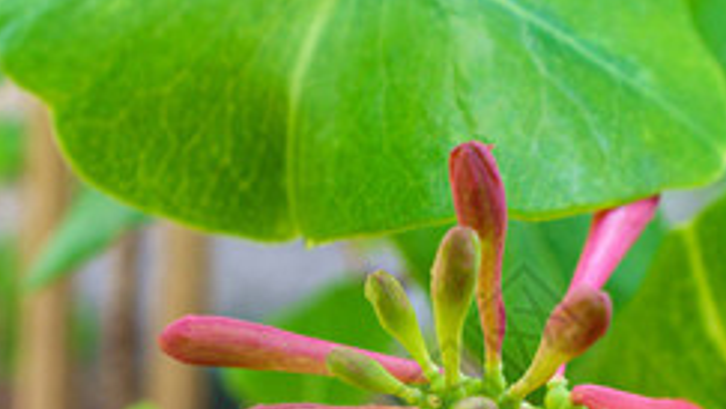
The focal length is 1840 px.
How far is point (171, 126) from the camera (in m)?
0.268
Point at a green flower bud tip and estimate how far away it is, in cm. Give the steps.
Location: (398, 317)
Opposite edges: (371, 276), (431, 374)
Size in the image = √((431 − 371)² + (374 − 276)²) = 115 px
True size ≈ 1.4 cm
Depth = focal length × true size / size in the image = 1840 × 1.4 / 115 = 22.4 cm
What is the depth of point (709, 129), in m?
0.256
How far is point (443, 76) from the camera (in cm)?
25.6
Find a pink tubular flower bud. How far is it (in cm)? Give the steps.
Location: (258, 347)
Opposite edges: (159, 335), (419, 368)
Size in the image = √((419 − 159)² + (368 − 335)²) = 262 px
True size ≈ 3.2 cm
Depth = focal length × true size / size in the image = 1840 × 3.2 / 262 = 22.5 cm
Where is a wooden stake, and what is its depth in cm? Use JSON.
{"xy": [43, 300], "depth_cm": 58.2}
